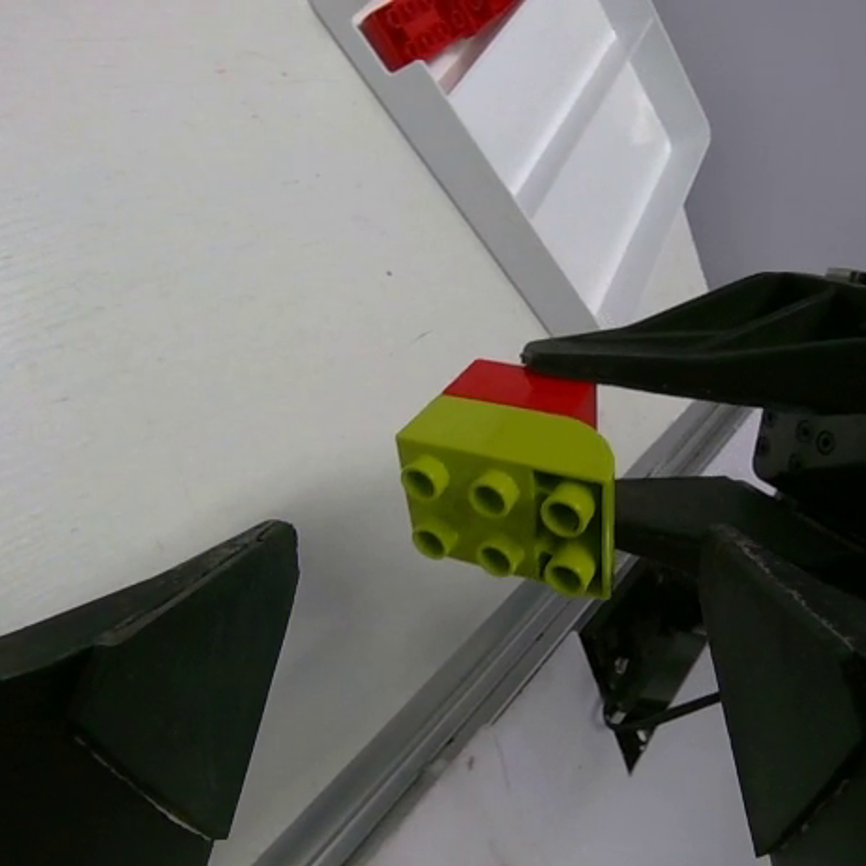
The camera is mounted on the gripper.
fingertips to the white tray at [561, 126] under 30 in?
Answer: Yes
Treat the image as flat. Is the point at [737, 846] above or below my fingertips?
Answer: Below
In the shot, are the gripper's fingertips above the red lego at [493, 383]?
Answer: No
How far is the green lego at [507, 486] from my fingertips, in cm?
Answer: 1.2
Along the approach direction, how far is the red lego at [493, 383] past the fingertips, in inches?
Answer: 1.5
